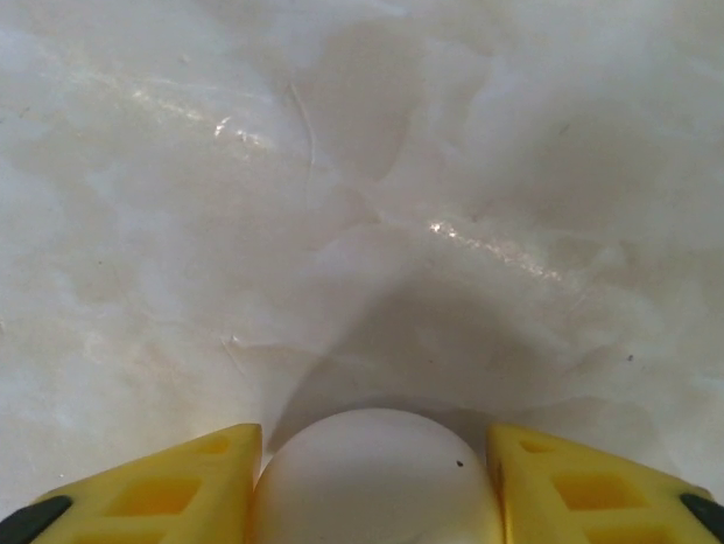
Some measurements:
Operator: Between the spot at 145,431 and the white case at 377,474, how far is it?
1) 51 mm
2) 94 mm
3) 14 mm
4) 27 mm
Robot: 1
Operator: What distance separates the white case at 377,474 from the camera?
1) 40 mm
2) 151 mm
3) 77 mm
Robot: 3
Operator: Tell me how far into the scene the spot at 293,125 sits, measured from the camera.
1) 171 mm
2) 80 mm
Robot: 2
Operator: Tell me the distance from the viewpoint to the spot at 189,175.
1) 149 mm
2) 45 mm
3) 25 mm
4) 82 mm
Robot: 4
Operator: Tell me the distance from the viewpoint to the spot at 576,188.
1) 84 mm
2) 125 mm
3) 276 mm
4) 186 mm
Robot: 1
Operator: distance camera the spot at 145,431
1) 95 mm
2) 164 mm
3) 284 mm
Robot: 1
